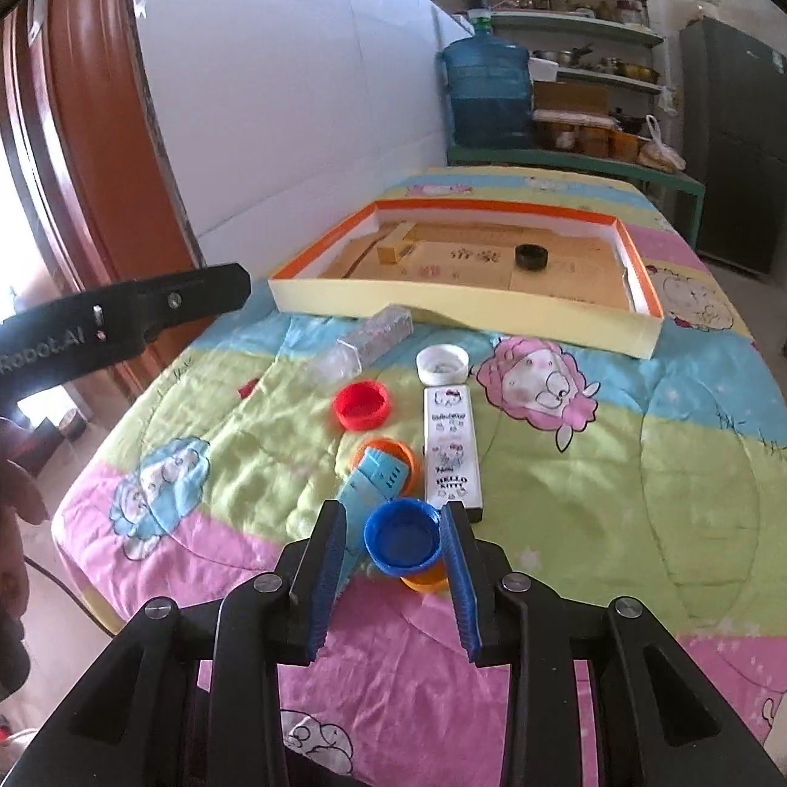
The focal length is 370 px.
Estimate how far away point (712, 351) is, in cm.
21.1
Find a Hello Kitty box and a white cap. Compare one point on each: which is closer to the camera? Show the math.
Hello Kitty box: at (453, 445), depth ~ 17.5 cm
White cap: at (442, 364), depth ~ 21.9 cm
Compare the depths: 17.5 < 21.9
Answer: Hello Kitty box
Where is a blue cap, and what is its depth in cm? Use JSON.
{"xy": [403, 536], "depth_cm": 13.9}
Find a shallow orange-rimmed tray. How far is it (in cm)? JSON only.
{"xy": [464, 303], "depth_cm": 24.0}
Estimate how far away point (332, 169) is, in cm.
46.0
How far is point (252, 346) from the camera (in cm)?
27.8
